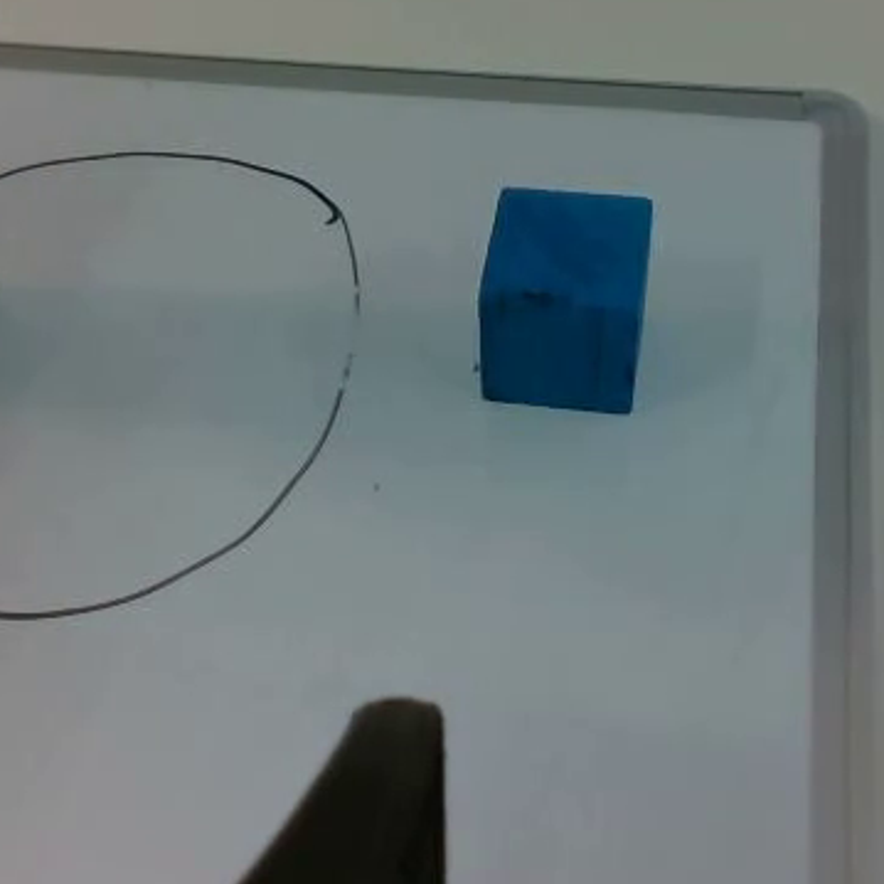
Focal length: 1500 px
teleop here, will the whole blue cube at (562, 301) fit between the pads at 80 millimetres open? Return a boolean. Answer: True
